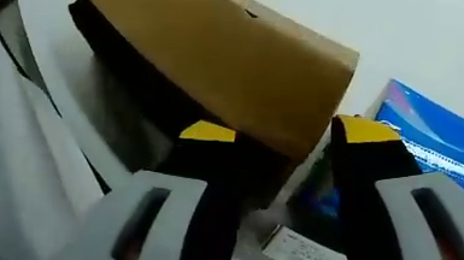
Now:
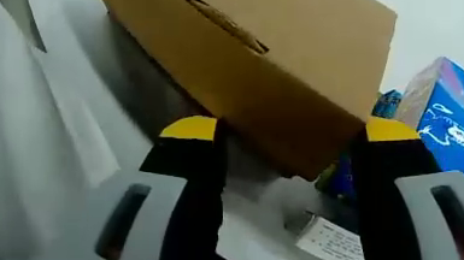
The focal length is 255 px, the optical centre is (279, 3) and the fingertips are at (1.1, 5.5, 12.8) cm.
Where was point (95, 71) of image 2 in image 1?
[82, 111]
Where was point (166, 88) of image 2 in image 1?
[146, 125]
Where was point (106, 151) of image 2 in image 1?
[92, 183]
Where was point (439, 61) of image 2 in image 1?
[388, 84]
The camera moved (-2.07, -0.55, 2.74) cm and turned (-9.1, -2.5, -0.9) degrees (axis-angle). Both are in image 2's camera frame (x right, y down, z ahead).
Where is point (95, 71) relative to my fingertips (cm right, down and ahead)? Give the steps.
Same point in image 1: (82, 111)
Lens distortion: too large to triangulate
Depth by eye: about 22.9 cm
Right of the camera: about -21.2 cm
Down from the camera: about 7.9 cm
Offset = (right, down, depth) - fingertips = (-21.2, 7.9, 22.9) - (1.1, 5.5, 12.8) = (-22.3, 2.4, 10.1) cm
Would the fingertips close on that exact spot? no
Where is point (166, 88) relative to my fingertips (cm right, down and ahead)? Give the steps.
Same point in image 1: (146, 125)
Lens distortion: too large to triangulate
Depth by eye: about 23.3 cm
Right of the camera: about -11.6 cm
Down from the camera: about 8.8 cm
Offset = (right, down, depth) - fingertips = (-11.6, 8.8, 23.3) - (1.1, 5.5, 12.8) = (-12.7, 3.3, 10.5) cm
Would the fingertips close on that exact spot? no
